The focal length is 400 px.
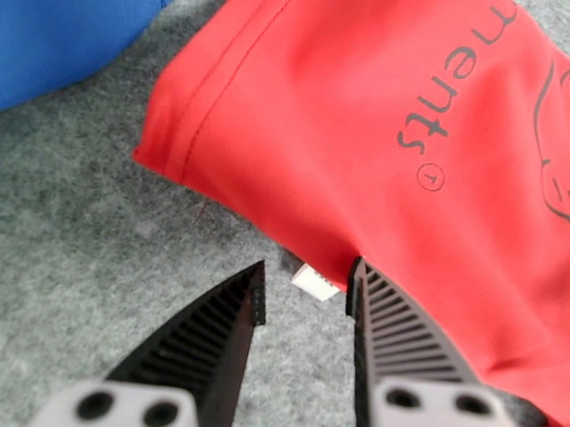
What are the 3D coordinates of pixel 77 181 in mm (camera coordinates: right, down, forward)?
(-72, -12, 140)

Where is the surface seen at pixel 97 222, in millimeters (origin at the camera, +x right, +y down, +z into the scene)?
(-65, 3, 140)

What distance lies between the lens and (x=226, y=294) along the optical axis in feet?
0.365

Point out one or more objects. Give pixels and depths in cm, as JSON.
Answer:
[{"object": "red shirt", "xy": [374, 133], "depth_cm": 14.6}, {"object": "small white tag", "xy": [313, 280], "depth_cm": 14.5}]

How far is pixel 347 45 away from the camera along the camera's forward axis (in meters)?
0.142

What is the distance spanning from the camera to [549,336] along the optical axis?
148mm

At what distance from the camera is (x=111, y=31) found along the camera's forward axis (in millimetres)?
140

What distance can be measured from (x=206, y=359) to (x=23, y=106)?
113 millimetres

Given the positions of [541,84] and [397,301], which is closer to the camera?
[397,301]

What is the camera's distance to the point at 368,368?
0.270ft

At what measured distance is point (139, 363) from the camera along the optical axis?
0.274ft

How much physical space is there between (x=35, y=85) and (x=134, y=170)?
1.62 inches

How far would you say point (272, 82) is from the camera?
13.6 cm

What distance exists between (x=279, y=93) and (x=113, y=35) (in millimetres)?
61

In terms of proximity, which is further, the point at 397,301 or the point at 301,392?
the point at 301,392

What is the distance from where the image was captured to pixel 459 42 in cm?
14.9

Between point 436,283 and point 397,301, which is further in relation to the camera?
point 436,283

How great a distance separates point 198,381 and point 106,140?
97mm
